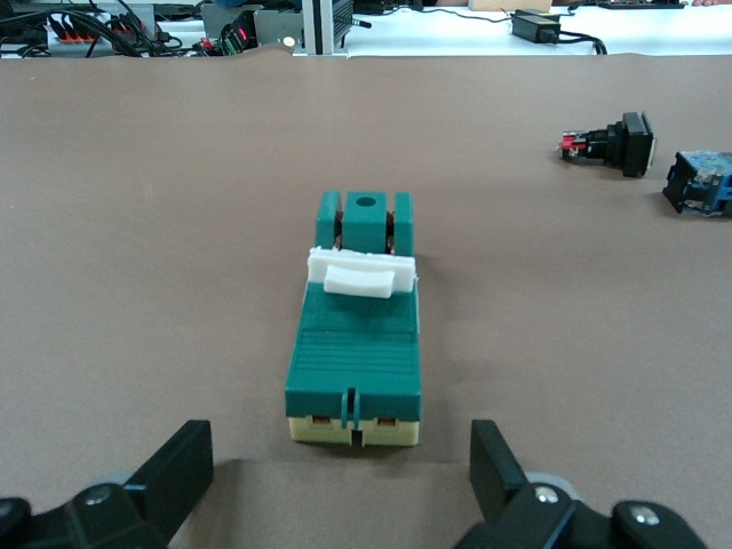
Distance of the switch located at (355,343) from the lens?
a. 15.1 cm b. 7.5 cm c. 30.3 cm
a
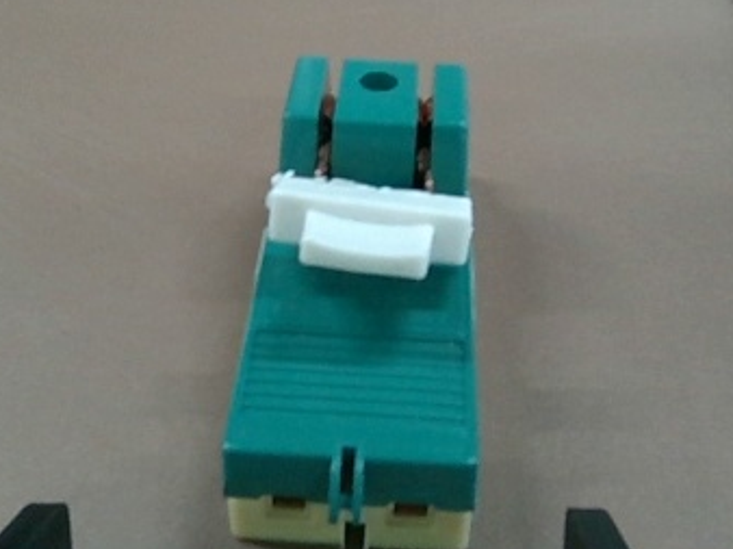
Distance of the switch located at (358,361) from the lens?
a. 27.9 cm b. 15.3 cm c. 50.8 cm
b
